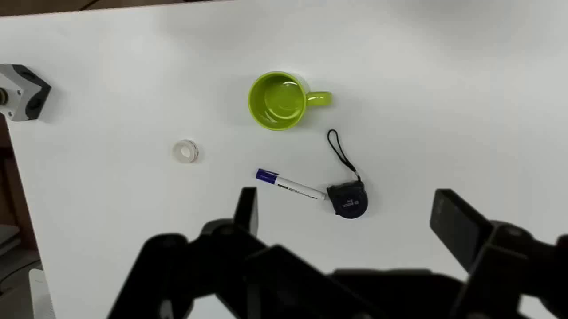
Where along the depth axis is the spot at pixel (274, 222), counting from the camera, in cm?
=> 62.7
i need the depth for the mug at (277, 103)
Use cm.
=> 56.4
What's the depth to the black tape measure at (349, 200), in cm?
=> 57.0
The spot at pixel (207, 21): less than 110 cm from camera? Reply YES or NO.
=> YES
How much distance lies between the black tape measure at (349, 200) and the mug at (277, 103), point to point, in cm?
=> 21.1
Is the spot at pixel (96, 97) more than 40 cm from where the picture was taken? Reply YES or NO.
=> YES
